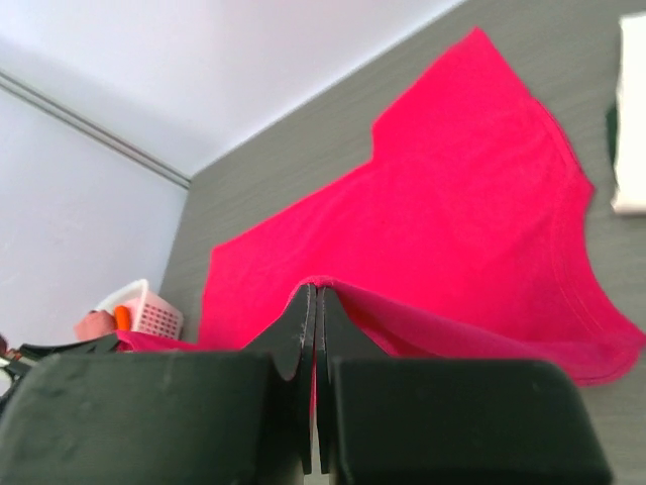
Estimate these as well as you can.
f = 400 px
need distance the pink cloth at (443,212) to the point at (83,283)
(Unit: cm)
79.0 centimeters
I'm wondering how far the point at (102,259) is from the point at (204,92). (Unit: cm)
44.5 centimeters
How far does the pink cloth at (443,212) lie from the point of view of this shot? (Unit: cm)
46.1 centimeters
From the camera's point of view, is the point at (83,283) or the point at (286,272) farther away?
the point at (83,283)
Which object, the point at (204,92) or the point at (145,159), has more distance to the camera?
the point at (145,159)
the depth at the point at (595,141)? (Unit: cm)
37.5 centimeters
What distance is the point at (102,259) from the camera at? (Unit: cm)
90.4 centimeters
